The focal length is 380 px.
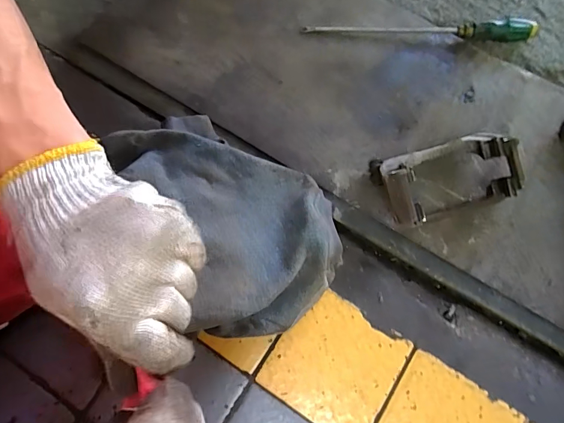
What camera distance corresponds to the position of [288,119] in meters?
0.608

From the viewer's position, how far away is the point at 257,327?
46.1 cm

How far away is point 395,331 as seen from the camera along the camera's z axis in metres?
0.501

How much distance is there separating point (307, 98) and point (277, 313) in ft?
1.127

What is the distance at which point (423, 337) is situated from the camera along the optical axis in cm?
49.8

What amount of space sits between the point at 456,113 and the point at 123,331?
0.586 metres

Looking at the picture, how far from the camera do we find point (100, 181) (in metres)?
0.250

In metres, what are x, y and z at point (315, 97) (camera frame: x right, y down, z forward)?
(0.054, -0.183, 0.614)

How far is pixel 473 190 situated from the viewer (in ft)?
1.884

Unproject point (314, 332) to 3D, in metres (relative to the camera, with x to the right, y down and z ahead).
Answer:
(0.042, 0.158, 0.501)

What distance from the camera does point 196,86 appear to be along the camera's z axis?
625mm

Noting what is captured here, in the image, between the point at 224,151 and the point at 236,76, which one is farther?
the point at 236,76

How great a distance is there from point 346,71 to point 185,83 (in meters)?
0.265

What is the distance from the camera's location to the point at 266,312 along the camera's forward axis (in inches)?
18.04

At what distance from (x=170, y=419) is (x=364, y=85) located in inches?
21.86

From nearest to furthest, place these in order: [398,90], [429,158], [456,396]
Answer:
[456,396]
[429,158]
[398,90]

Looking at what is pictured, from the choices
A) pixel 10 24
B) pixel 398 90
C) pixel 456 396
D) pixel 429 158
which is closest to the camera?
pixel 10 24

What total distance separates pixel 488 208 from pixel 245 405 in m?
0.435

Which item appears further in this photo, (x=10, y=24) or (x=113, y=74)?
(x=113, y=74)

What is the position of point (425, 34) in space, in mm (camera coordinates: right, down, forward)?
(244, -300, 650)

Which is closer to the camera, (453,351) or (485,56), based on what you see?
(453,351)

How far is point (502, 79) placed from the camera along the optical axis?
0.630m

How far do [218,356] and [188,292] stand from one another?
0.892ft
